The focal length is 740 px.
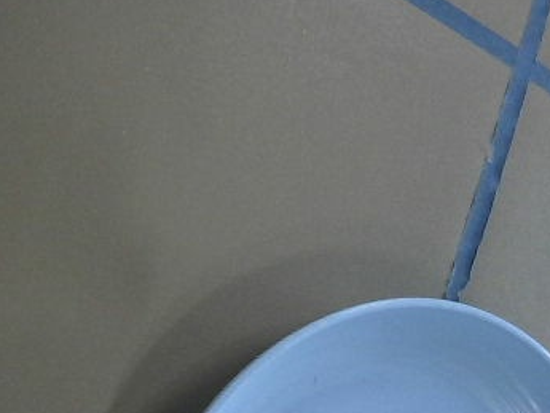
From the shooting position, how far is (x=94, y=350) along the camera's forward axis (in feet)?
0.752

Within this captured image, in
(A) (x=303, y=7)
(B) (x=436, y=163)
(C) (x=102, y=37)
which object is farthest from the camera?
(B) (x=436, y=163)

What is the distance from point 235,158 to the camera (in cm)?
25.8

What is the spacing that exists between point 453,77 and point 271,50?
0.082 metres

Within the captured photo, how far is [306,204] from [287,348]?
58 millimetres

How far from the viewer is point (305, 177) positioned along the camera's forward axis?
0.270 m

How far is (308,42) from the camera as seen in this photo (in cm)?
27.5

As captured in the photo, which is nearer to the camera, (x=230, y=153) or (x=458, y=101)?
(x=230, y=153)

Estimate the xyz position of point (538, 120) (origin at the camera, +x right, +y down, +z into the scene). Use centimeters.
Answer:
(11.0, -3.6, 32.5)

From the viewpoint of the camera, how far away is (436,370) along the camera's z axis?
280 millimetres

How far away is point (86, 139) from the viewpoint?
233 millimetres

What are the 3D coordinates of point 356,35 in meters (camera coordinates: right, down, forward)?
(0.030, -0.065, 0.285)

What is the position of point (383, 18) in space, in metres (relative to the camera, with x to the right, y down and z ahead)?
(0.041, -0.073, 0.291)

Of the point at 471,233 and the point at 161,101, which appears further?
the point at 471,233

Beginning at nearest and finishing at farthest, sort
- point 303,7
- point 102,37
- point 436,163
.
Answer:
point 102,37, point 303,7, point 436,163

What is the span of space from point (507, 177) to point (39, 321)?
197 mm

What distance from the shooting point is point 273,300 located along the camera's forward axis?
26.0 cm

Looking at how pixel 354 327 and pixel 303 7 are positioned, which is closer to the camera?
pixel 354 327

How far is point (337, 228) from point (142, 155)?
0.256 feet

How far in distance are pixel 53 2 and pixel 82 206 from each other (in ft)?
0.217

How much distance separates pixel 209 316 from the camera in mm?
249

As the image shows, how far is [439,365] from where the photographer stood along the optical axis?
28.0cm

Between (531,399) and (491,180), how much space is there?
86 mm
